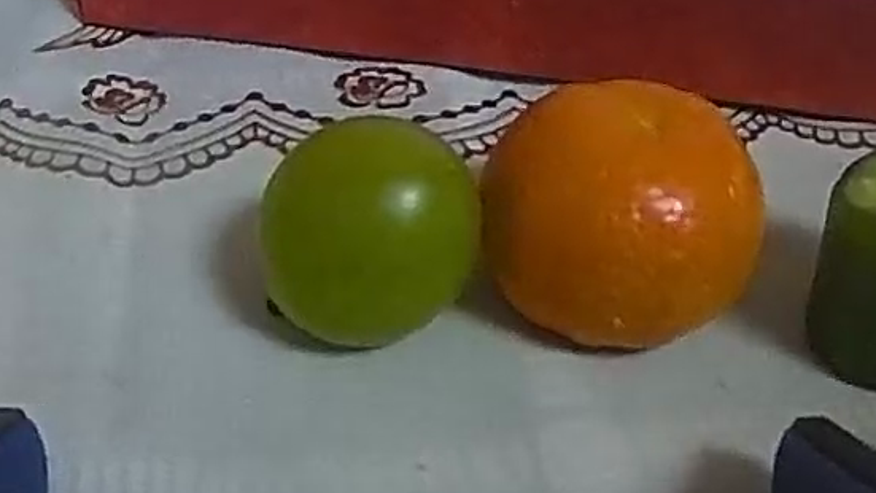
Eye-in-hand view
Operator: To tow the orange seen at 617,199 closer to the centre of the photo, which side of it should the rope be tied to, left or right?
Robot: left
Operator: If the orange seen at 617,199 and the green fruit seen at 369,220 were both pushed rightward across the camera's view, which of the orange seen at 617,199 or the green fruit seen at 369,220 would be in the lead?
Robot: the orange
